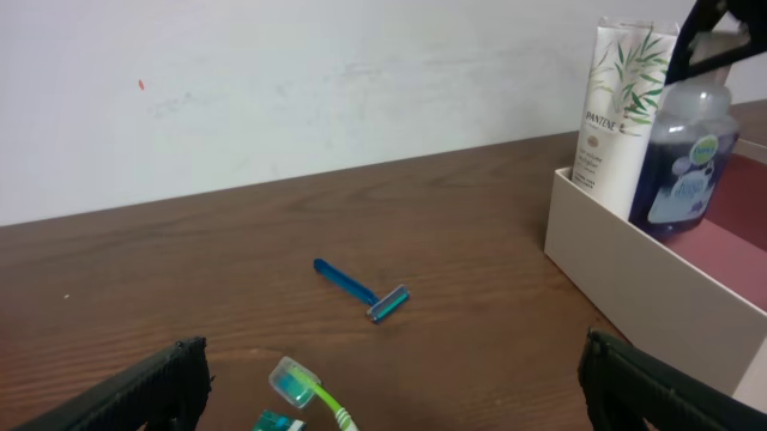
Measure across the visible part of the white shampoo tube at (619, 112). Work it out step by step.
Actual size ≈ 4.8 cm
Endpoints: (584, 103), (652, 121)
Size in the image = √((652 - 584)² + (121 - 103)²) = 70 px
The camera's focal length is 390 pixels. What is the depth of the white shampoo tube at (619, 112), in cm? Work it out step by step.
Distance = focal length × actual size / size in the image = 390 × 4.8 / 70 = 26.7 cm
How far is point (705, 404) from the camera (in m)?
0.059
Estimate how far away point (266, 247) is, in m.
0.448
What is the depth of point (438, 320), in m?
0.330
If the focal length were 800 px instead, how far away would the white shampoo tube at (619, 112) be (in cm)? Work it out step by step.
Distance = focal length × actual size / size in the image = 800 × 4.8 / 70 = 54.9 cm
